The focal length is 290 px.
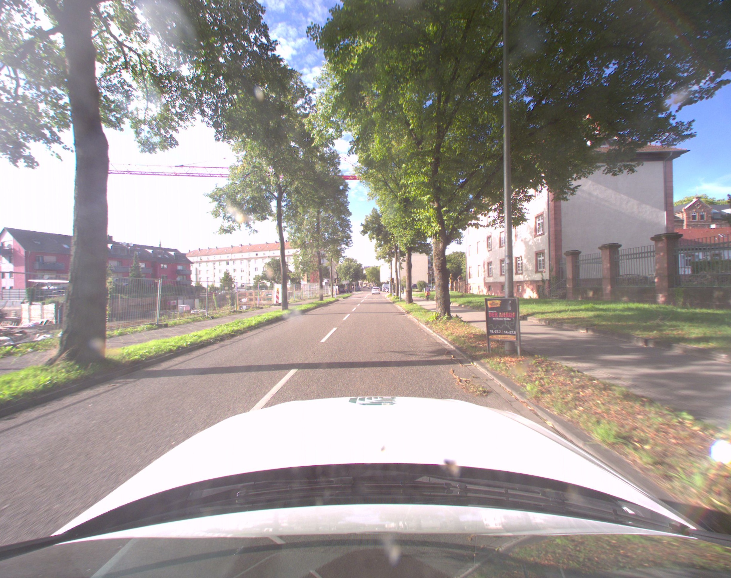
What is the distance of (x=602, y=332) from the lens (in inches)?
304

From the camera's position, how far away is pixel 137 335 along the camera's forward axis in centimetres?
984

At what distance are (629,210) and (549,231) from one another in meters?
6.15

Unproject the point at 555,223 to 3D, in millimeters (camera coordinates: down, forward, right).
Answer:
(-5323, 23681, 15648)

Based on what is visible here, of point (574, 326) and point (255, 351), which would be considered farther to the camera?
point (574, 326)

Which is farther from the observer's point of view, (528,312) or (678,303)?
(678,303)

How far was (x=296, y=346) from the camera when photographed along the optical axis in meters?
7.88

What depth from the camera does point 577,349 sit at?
6.18m

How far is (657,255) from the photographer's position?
49.7ft

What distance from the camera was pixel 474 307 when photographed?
17.8 meters

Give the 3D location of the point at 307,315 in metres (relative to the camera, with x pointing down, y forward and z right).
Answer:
(1.58, 17.48, -3.52)

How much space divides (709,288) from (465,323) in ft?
40.2

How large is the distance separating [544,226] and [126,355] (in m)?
28.8

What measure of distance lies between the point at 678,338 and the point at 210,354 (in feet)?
34.5

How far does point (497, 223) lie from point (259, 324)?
1238cm

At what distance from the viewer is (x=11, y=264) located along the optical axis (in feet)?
176

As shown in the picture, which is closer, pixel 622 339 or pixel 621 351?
pixel 621 351

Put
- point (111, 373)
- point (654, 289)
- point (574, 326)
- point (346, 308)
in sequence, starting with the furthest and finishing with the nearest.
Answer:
1. point (346, 308)
2. point (654, 289)
3. point (574, 326)
4. point (111, 373)

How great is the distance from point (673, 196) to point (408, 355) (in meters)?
30.6

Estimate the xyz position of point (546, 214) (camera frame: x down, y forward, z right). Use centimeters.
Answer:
(-633, 2482, 1566)

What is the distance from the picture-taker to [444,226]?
12.0m

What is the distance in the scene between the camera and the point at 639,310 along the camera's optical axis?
10987 millimetres

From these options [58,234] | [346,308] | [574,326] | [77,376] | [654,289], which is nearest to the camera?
[77,376]
